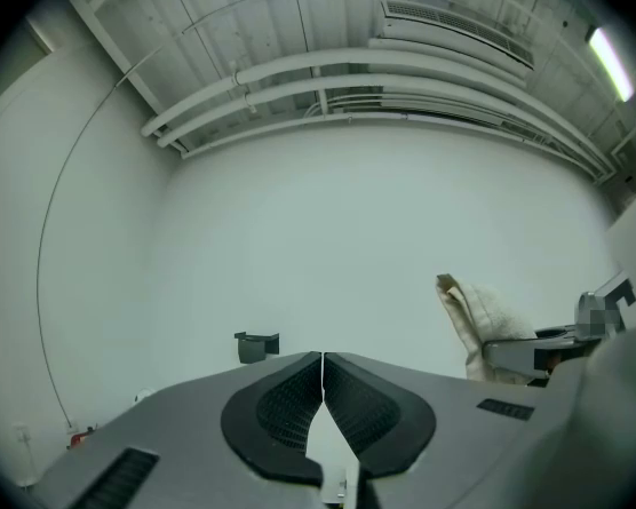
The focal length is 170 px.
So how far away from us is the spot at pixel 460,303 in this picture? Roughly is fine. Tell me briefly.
Looks like 156 millimetres.

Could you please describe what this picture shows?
A wide-angle view from a gripper with grey and black jaws shows a room with plain pale walls, pipes along the ceiling, and another mechanical arm or gripper at the right with a light-coloured fabric item by it.

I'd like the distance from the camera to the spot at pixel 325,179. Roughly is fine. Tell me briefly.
Around 1045 millimetres.

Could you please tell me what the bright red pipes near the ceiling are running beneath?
The pipes are white, not red; they run beneath the ceiling.

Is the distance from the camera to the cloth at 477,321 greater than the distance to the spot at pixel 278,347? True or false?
False

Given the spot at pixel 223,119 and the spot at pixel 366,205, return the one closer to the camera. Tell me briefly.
The spot at pixel 366,205.

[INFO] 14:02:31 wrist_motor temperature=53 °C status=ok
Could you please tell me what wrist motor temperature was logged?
The logged wrist motor temperature was 53 °C.

